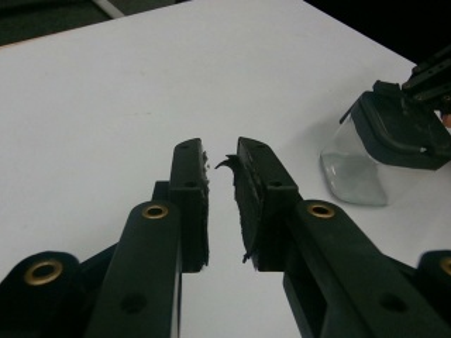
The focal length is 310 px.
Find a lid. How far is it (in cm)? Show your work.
Position in the image: (408, 140)
Opposite edges: (363, 94), (437, 168)
Span in the image = sqrt((437 - 363)**2 + (168 - 94)**2) = 105 px
Real span ~ 8.6 cm
Distance from the camera = focal length * real span / span in the image = 310 * 8.6 / 105 = 25.4 cm
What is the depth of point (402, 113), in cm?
26.8
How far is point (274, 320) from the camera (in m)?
0.229
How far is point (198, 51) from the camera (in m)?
0.436
